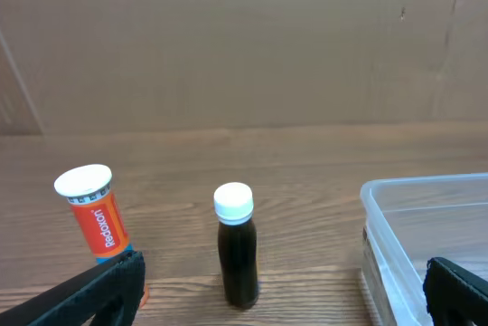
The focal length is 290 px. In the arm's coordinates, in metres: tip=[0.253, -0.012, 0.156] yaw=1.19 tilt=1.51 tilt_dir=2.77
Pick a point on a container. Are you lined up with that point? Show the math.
Container: at (486, 220)
Where the gripper would land if lowered straight down: below the picture
Error right in the picture ≈ 0.208 m
Error up in the picture ≈ 0.165 m
Picture right, in the arm's axes = (cos(yaw), sin(yaw)) = (cos(1.19), sin(1.19)) = (0.372, 0.928)
Picture up, in the arm's axes = (-sin(yaw), cos(yaw)) = (-0.928, 0.372)
Move = error right × picture right + error up × picture up = 0.208 × (0.372, 0.928) + 0.165 × (-0.928, 0.372) = (-0.076, 0.254) m
Target = tip + move = (0.253, -0.012) + (-0.076, 0.254) = (0.177, 0.242) m
Length of the move = √((-0.076)² + 0.254²) = 0.265 m
Lined up (within 0.02 m)? 0.265 ≥ 0.02, so no
